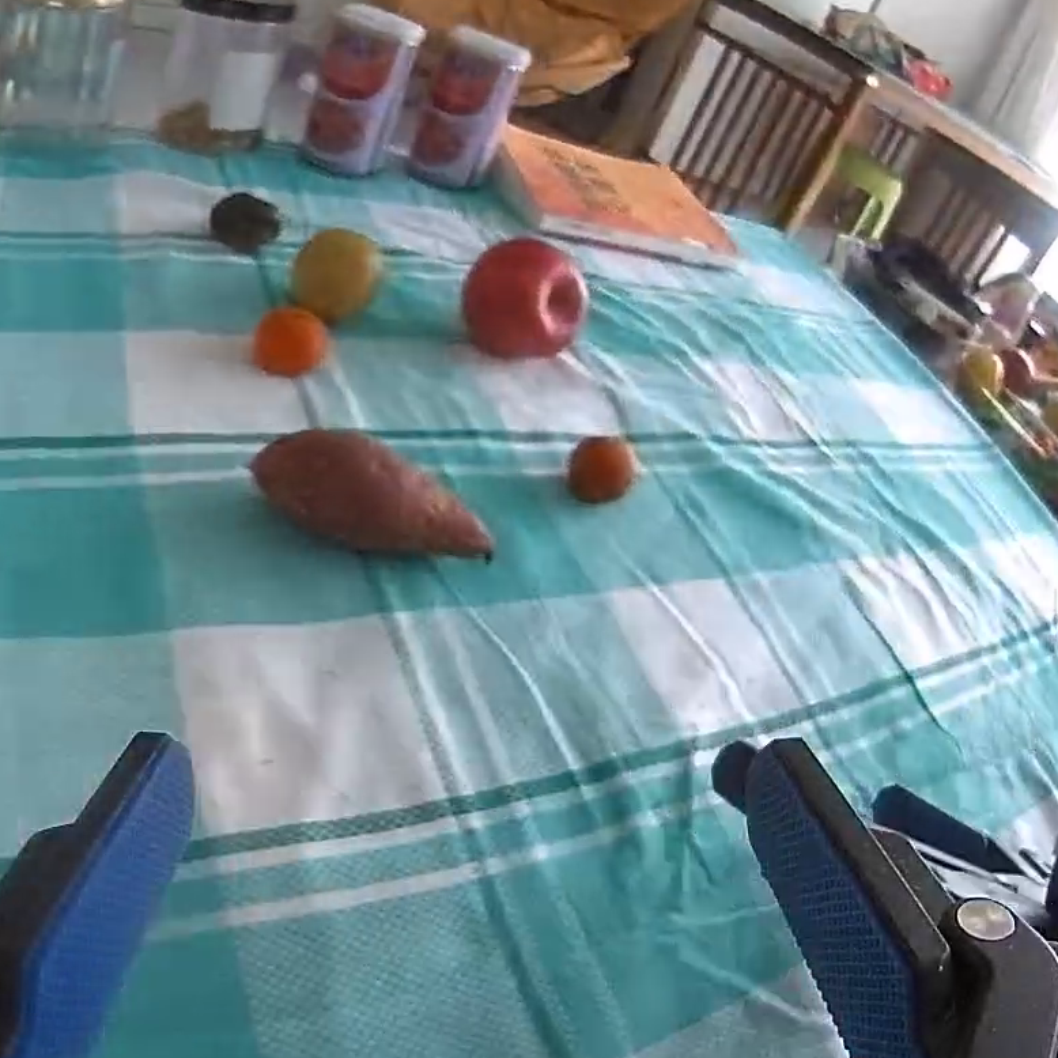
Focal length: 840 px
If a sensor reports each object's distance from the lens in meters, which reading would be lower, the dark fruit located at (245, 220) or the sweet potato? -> The sweet potato
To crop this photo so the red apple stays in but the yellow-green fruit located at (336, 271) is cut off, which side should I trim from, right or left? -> Left
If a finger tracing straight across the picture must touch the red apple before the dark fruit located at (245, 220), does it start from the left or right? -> Right
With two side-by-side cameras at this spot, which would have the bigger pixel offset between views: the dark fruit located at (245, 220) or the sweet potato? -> The sweet potato
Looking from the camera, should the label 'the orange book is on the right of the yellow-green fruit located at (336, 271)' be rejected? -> No
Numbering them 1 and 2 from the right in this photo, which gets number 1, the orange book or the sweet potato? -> The orange book
